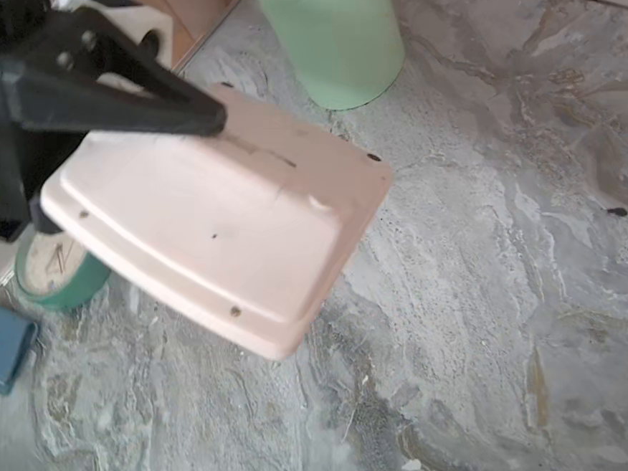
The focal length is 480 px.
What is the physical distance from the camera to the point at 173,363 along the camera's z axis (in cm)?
44.6

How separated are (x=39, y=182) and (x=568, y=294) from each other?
0.336 m

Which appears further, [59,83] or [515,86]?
[515,86]

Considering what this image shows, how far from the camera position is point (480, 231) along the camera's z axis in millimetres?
393

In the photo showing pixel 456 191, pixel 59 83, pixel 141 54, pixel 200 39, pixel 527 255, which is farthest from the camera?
pixel 200 39

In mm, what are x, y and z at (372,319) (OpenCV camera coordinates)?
(44, 62, 396)

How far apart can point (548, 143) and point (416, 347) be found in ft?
0.598

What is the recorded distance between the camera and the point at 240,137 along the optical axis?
0.192m

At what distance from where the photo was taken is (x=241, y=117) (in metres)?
0.200

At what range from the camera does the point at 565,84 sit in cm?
41.6

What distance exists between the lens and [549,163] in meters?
0.395

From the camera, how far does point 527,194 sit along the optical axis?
1.284 feet

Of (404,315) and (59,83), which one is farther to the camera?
(404,315)

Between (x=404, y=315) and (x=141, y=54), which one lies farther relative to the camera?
(x=404, y=315)

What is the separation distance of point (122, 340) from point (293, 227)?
1.231 feet

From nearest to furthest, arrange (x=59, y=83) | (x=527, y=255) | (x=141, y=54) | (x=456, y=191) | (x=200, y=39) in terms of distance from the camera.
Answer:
(x=59, y=83) → (x=141, y=54) → (x=527, y=255) → (x=456, y=191) → (x=200, y=39)

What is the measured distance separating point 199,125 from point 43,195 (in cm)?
6.5

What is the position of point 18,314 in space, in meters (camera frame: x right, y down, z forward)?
(-0.350, 0.086, 0.531)

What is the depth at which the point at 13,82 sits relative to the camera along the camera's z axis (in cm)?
15.4

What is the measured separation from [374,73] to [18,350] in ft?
1.531

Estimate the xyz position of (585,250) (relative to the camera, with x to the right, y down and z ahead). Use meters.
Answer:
(0.186, 0.009, 0.361)

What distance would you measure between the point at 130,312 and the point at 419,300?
0.968 ft

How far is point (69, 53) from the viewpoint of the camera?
16.6cm
